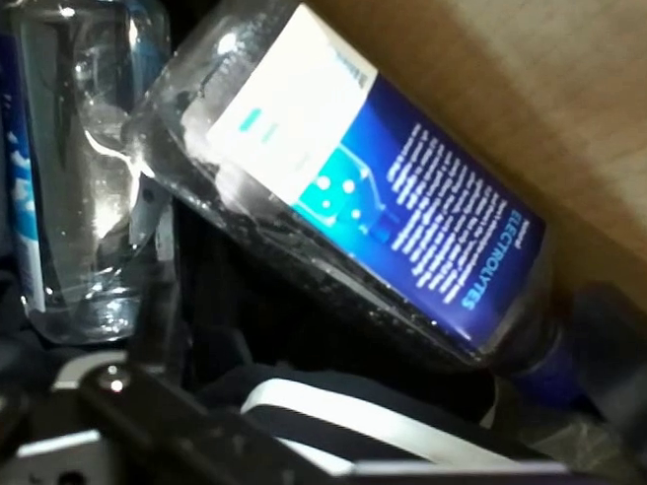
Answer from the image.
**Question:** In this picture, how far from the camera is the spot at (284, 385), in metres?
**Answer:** I'd estimate 0.228 m.

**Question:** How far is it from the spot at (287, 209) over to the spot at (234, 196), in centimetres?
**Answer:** ~1.9 cm

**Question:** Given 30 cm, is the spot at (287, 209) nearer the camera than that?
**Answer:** yes

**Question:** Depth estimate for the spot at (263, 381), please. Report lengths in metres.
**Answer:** It's roughly 0.234 m from the lens.

